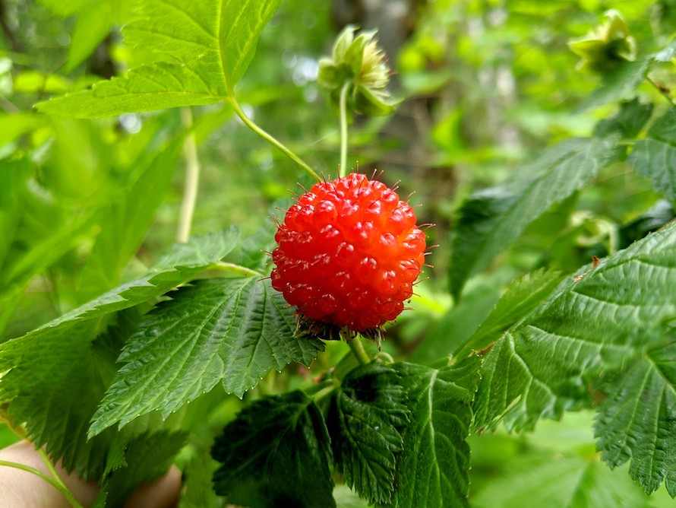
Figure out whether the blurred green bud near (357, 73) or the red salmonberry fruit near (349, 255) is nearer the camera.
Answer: The red salmonberry fruit
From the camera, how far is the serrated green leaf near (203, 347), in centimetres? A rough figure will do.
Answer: ~8 centimetres
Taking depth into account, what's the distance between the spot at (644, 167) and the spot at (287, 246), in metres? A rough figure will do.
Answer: ~0.05 metres
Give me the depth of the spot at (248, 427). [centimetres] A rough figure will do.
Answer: ~8 centimetres
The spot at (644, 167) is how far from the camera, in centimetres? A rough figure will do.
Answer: ~9 centimetres
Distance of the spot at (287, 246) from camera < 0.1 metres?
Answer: Yes
